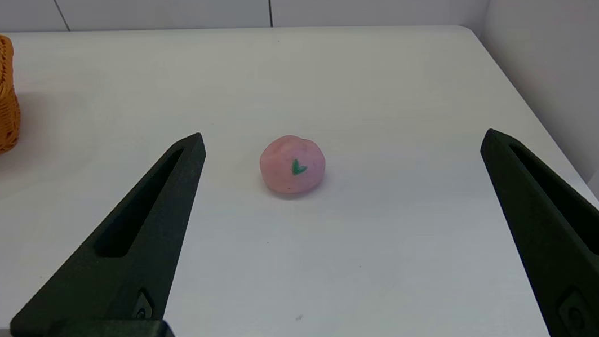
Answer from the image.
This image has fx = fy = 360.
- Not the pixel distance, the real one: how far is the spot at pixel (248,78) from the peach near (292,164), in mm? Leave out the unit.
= 254
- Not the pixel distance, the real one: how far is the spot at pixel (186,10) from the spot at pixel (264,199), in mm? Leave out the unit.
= 475
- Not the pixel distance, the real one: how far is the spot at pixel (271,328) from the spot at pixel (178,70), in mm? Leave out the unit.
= 436
